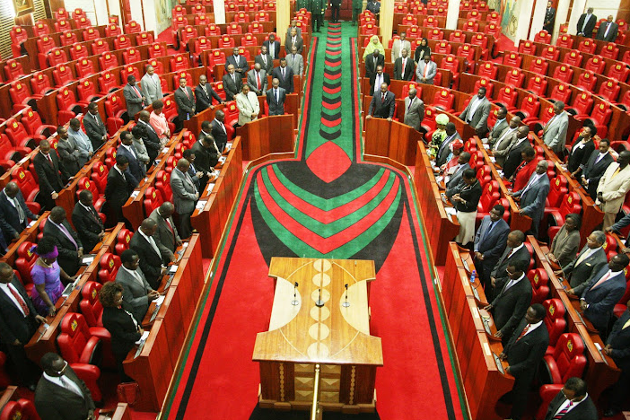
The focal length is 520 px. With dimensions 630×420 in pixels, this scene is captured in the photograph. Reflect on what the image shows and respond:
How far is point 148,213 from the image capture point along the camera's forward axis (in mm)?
5769

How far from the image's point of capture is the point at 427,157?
713 cm

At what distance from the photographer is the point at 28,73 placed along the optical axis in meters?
11.1

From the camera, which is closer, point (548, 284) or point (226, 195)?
point (548, 284)

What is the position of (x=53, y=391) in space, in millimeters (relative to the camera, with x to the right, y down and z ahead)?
(-1670, 1160, 3312)

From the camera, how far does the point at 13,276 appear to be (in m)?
4.07

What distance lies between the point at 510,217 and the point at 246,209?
3471mm

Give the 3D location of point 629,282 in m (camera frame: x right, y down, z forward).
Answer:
(2.81, 0.65, 4.68)

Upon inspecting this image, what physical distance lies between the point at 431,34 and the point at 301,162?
6667mm

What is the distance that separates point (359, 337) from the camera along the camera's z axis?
4.25 m

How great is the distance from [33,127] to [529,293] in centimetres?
716

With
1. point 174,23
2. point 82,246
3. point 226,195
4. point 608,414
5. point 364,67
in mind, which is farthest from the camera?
point 174,23

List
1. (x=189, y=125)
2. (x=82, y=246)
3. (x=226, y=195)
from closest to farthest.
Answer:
(x=82, y=246)
(x=226, y=195)
(x=189, y=125)

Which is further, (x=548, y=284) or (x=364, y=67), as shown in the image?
(x=364, y=67)

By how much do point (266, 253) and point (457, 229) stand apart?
226 centimetres

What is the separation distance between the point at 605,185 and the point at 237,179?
4748 millimetres

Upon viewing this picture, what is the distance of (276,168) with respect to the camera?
8431 mm

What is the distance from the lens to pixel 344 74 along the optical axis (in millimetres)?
12165

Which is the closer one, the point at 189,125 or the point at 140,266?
the point at 140,266

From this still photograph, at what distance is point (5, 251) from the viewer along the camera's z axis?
18.2 feet

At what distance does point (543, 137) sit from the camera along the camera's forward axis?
24.8 feet

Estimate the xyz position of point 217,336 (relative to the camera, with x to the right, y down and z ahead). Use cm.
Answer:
(-96, 124, 512)

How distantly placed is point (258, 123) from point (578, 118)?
5.25m
